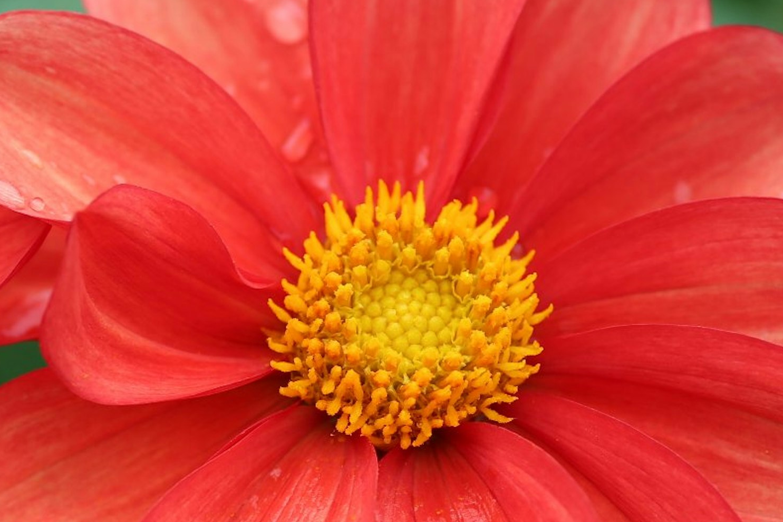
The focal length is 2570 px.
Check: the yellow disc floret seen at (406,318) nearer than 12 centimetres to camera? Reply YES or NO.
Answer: NO
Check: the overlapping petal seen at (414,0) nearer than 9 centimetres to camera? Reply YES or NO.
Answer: NO
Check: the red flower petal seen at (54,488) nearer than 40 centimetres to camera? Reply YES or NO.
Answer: YES
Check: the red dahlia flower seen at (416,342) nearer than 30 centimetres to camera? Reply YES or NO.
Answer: YES
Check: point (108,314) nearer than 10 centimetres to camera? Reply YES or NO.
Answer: NO
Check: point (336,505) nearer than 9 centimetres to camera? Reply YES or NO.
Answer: NO
